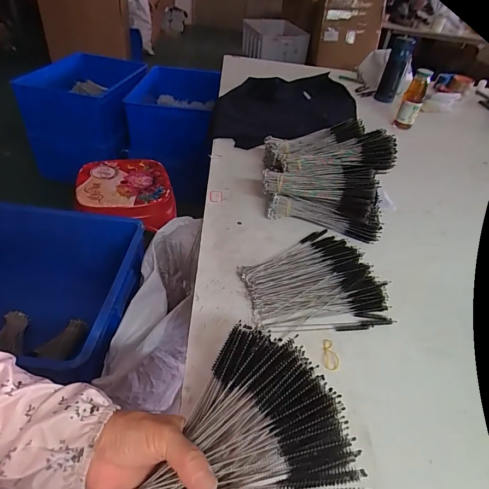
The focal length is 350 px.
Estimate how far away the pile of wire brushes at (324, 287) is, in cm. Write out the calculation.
Edge pixels: (242, 282), (387, 282)
Actual span ~ 22.1 cm
Span in pixels = 387 - 242 = 145 px
Distance = focal length * actual span / span in pixels = 350 * 22.1 / 145 = 53.3 cm
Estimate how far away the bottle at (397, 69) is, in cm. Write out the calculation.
Edge pixels: (408, 37), (383, 102)
Actual span ~ 23.8 cm
Span in pixels = sqrt((408 - 383)**2 + (102 - 37)**2) = 70 px
Distance = focal length * actual span / span in pixels = 350 * 23.8 / 70 = 119.0 cm
